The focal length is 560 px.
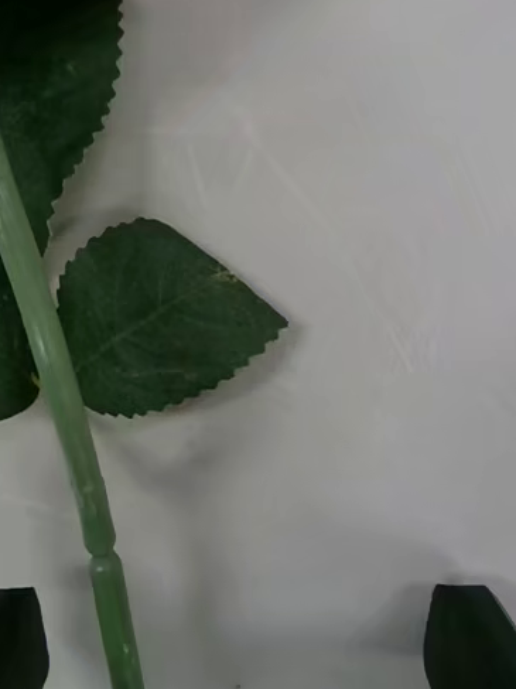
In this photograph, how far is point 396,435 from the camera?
10.2 cm

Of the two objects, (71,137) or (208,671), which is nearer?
(71,137)

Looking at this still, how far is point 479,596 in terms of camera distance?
10.1 centimetres

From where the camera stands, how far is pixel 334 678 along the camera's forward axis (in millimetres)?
110

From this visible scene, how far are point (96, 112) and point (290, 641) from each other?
0.342 ft

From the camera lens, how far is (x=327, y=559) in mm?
106

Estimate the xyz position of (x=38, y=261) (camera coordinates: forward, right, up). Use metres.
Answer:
(0.091, -0.037, 0.014)

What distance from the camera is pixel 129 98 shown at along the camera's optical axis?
3.83 inches

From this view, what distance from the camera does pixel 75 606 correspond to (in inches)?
4.44

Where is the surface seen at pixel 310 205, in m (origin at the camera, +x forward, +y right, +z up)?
(0.097, 0.009, 0.024)

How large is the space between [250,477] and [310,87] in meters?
0.07

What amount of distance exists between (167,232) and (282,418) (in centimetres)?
3.9

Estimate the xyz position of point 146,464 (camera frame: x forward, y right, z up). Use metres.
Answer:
(0.107, -0.022, -0.023)

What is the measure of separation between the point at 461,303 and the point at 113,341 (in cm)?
6.1

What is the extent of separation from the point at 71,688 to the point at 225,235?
0.326 ft

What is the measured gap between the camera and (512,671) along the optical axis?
0.269 ft

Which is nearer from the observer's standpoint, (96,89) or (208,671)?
(96,89)

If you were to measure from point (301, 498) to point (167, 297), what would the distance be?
45 mm

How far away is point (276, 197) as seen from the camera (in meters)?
0.10

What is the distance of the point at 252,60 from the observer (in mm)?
95
